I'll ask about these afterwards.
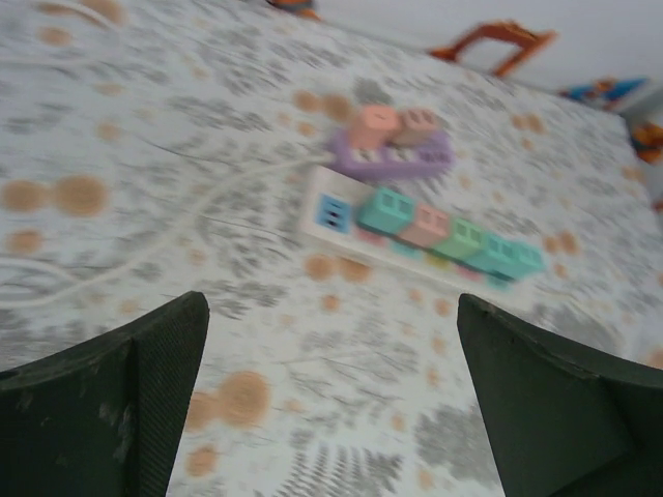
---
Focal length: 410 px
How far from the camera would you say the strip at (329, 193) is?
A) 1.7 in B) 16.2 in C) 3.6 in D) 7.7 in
B

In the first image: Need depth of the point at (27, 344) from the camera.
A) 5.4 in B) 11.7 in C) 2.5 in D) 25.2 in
B

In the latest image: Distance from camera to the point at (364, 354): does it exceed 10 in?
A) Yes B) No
A

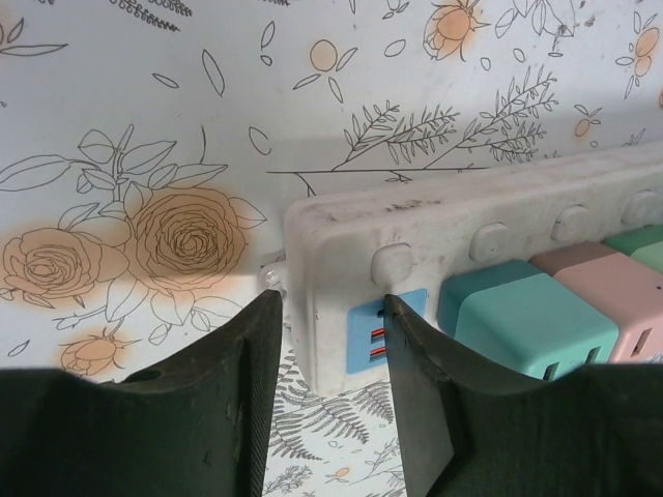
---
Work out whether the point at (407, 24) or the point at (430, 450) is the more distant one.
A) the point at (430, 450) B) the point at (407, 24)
B

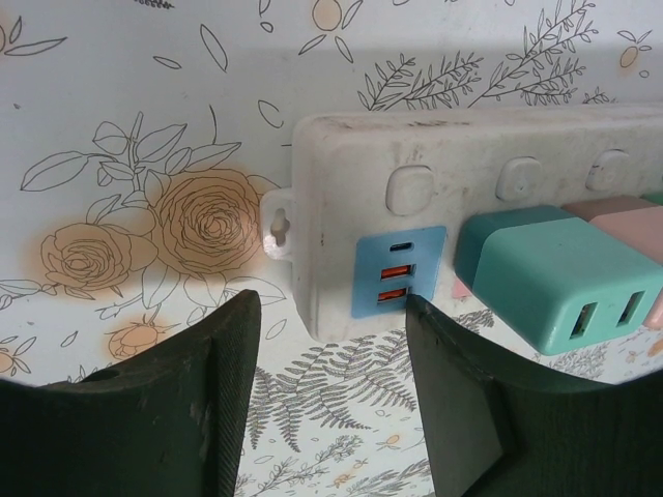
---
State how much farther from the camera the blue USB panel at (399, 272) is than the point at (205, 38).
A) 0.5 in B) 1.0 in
B

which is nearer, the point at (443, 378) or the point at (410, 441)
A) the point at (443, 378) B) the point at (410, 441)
A

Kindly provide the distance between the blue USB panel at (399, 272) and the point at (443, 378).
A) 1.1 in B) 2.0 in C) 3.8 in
B

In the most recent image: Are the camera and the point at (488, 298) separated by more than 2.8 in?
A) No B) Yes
B

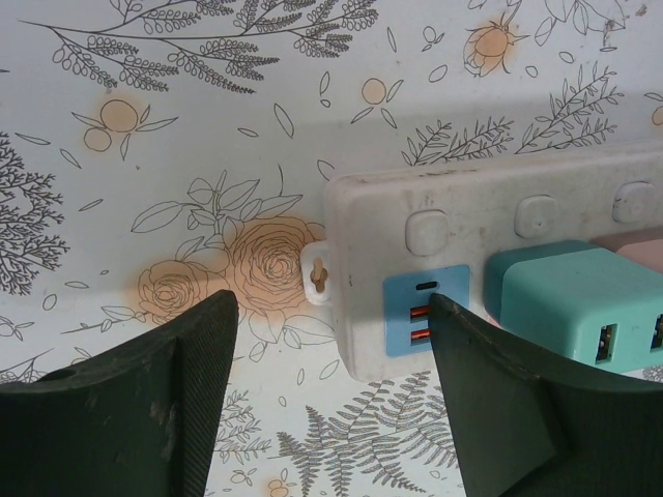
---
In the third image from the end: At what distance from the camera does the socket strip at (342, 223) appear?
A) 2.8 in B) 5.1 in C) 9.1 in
B

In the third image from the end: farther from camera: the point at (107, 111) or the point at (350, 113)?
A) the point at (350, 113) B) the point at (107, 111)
A

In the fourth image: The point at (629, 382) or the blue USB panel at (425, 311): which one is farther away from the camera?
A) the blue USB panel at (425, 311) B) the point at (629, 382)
A

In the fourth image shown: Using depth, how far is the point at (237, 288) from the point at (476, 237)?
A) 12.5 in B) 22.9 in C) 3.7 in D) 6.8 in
C

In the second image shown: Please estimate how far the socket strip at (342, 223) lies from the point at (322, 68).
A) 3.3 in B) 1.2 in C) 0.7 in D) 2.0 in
D

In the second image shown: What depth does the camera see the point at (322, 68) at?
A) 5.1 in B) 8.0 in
A

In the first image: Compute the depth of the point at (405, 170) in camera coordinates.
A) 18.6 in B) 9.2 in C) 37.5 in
A

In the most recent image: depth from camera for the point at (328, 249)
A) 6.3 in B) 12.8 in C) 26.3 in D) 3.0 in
A

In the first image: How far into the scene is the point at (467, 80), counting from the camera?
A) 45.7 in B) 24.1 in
B

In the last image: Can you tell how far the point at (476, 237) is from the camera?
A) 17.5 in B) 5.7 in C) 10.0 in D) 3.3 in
B

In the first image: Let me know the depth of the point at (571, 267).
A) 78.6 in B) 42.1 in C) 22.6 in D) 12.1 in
C

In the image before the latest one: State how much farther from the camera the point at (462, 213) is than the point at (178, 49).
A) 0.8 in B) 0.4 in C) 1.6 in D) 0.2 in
A

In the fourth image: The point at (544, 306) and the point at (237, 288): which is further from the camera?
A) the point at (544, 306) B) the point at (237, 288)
B

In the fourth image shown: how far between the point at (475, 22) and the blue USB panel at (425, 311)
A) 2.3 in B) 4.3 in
B

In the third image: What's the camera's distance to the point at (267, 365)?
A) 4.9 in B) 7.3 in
B

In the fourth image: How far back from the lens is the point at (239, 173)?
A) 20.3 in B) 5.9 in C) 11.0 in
B

